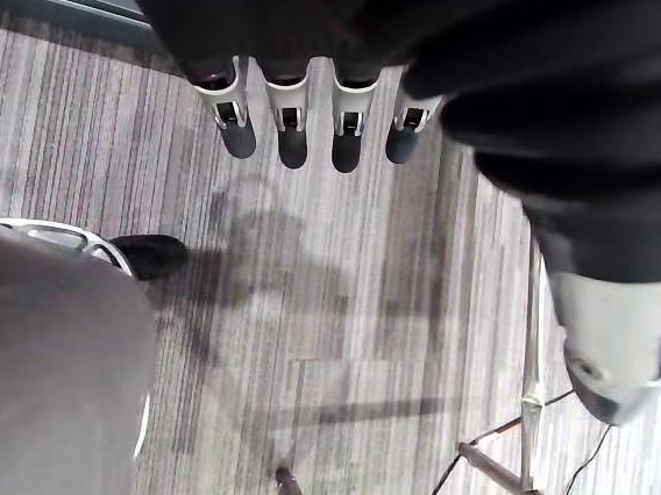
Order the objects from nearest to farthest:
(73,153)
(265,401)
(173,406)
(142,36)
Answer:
(142,36) → (73,153) → (173,406) → (265,401)

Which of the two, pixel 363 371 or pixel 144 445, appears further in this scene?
pixel 363 371

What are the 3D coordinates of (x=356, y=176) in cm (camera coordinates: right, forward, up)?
(5.2, 68.9, 13.9)

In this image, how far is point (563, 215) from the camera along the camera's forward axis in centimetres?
7.4

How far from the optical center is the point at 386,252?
28.05 inches

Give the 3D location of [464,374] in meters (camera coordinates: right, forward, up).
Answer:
(0.296, 0.780, -0.280)

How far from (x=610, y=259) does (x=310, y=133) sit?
624mm

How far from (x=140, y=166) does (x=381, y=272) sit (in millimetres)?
460

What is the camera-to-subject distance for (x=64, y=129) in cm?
51.9

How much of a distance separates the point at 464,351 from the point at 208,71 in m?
0.810

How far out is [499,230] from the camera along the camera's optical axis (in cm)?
82.6

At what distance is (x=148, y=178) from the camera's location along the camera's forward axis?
0.558 metres

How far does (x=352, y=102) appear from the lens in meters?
0.134

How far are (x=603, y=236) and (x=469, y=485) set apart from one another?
35.98 inches

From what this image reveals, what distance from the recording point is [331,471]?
2.175ft

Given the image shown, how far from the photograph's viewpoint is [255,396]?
0.614 metres

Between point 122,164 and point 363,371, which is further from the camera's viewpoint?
point 363,371

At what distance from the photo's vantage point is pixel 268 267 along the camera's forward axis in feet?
2.050

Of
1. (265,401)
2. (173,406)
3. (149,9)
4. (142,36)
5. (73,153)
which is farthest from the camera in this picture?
(265,401)

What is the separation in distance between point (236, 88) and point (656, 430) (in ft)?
4.833

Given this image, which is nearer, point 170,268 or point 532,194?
point 532,194

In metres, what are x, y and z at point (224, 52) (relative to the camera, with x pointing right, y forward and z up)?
(-0.024, 0.081, 0.044)

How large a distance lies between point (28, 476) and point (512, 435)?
3.116 ft
